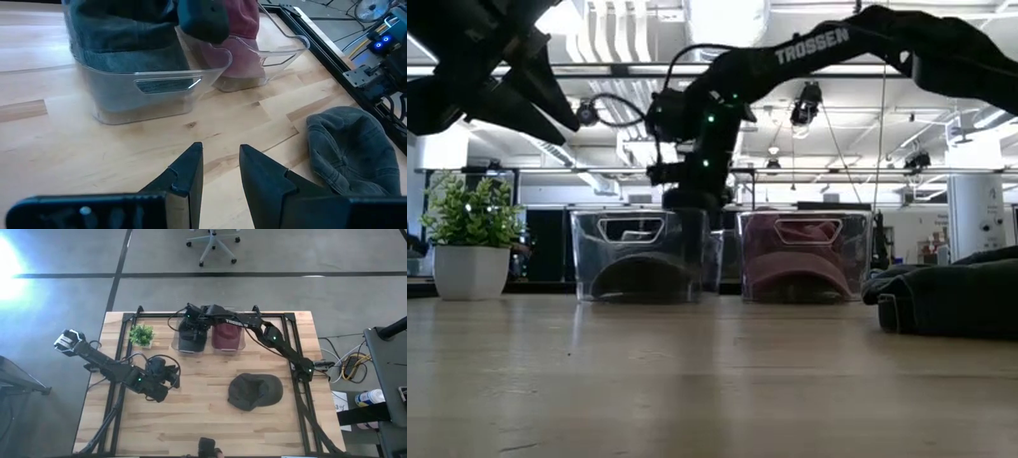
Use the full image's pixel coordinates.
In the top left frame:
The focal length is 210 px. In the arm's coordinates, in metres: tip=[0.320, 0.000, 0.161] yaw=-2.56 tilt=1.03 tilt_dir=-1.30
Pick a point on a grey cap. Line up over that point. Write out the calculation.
Grey cap: at (121, 35)
Where the gripper would land: (146, 209)
Offset right in the image ~ -0.082 m
Offset up in the image ~ 0.196 m
Image right, in the arm's axes = (cos(yaw), sin(yaw)) = (cos(-2.56), sin(-2.56)) = (-0.836, -0.549)
Image up, in the arm's axes = (-sin(yaw), cos(yaw)) = (0.549, -0.836)
Move = offset right * image right + offset up * image up = -0.082 * (-0.836, -0.549) + 0.196 * (0.549, -0.836) = (0.176, -0.119) m
Target = tip + move = (0.320, 0.000) + (0.176, -0.119) = (0.496, -0.119) m
Length of the move = sqrt(0.176**2 + (-0.119)**2) = 0.212 m
Lined up already (within 0.02 m)? 0.212 >= 0.02, so no
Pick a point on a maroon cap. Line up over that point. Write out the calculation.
Maroon cap: at (245, 25)
Where the gripper would land: (146, 209)
Offset right in the image ~ 0.096 m
Offset up in the image ~ 0.282 m
Image right, in the arm's axes = (cos(yaw), sin(yaw)) = (cos(-2.56), sin(-2.56)) = (-0.836, -0.549)
Image up, in the arm's axes = (-sin(yaw), cos(yaw)) = (0.549, -0.836)
Move = offset right * image right + offset up * image up = 0.096 * (-0.836, -0.549) + 0.282 * (0.549, -0.836) = (0.075, -0.288) m
Target = tip + move = (0.320, 0.000) + (0.075, -0.288) = (0.395, -0.288) m
Length of the move = sqrt(0.075**2 + (-0.288)**2) = 0.298 m
Lined up already (within 0.02 m)? 0.298 >= 0.02, so no
